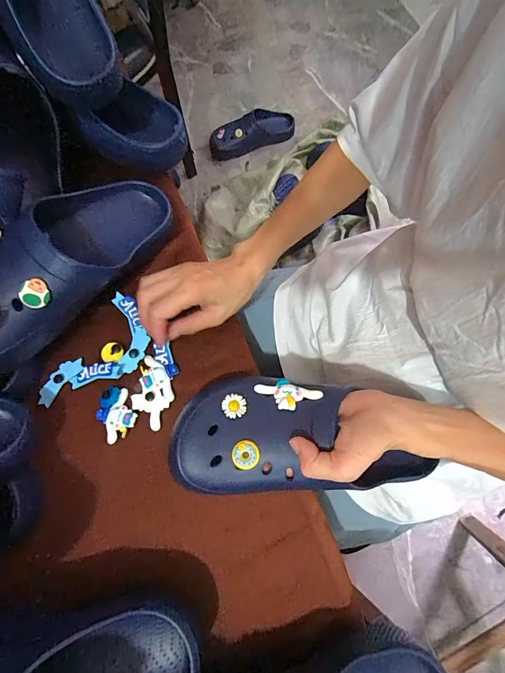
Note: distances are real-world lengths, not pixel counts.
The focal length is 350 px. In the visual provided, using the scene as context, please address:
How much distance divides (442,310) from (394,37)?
1.686 meters

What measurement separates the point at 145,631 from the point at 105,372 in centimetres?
24.3

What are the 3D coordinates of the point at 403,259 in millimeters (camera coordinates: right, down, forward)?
(187, -95, 426)

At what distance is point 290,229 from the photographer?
391mm

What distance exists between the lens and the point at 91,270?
13.34 inches

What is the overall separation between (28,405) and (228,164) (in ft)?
3.713

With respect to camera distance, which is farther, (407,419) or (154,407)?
(154,407)

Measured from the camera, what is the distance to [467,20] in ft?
0.746

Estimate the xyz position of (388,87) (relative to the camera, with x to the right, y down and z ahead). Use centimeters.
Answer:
(12.9, -23.6, 32.8)

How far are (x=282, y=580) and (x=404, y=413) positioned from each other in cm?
21.3

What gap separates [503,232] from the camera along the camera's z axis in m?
0.242

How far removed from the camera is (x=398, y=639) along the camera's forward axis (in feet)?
1.006

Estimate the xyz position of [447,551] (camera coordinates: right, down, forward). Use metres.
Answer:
(0.514, 0.566, 0.911)

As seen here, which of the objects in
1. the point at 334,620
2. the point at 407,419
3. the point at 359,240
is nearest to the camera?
the point at 407,419

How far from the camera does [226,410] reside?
1.053ft

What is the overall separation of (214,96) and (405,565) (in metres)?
1.666

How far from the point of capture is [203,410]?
0.323 metres

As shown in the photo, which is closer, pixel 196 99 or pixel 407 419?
pixel 407 419

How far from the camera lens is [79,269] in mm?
329

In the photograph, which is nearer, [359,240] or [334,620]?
[334,620]

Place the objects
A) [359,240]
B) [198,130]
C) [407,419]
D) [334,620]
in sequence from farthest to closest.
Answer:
[198,130] > [359,240] > [334,620] > [407,419]

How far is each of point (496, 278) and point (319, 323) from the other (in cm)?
24.9

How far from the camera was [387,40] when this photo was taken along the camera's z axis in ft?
4.649
